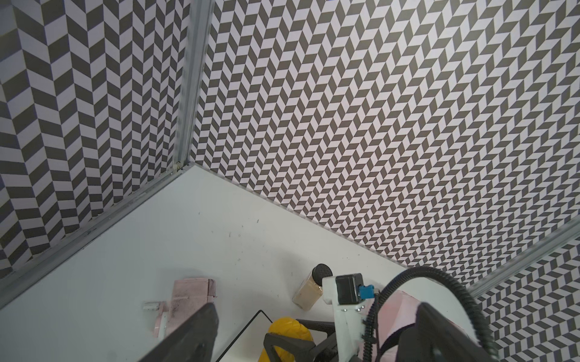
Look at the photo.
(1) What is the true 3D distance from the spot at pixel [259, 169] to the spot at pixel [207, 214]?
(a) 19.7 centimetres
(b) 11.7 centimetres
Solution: a
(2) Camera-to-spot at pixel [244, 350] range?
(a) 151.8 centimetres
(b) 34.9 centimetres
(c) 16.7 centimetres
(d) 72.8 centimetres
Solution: b
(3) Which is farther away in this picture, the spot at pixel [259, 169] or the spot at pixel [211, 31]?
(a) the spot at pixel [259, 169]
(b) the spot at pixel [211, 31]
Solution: a
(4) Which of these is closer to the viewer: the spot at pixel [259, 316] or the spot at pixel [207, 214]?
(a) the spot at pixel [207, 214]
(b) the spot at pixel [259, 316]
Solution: b
